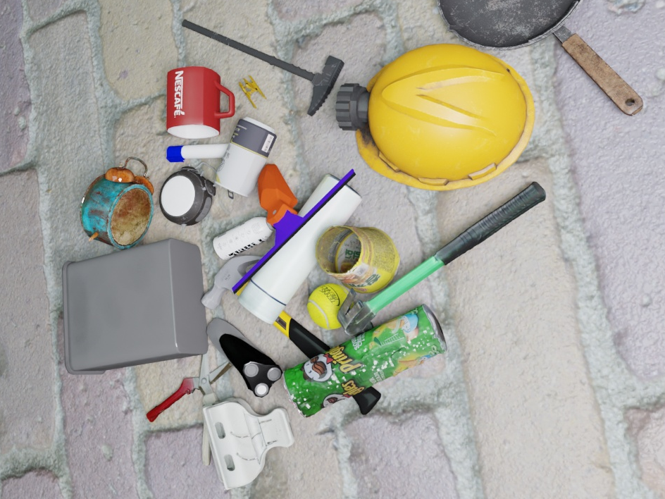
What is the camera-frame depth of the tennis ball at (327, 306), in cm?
93.2
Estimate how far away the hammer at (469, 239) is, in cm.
86.1
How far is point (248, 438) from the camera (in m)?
0.909
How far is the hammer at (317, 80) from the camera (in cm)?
106.5
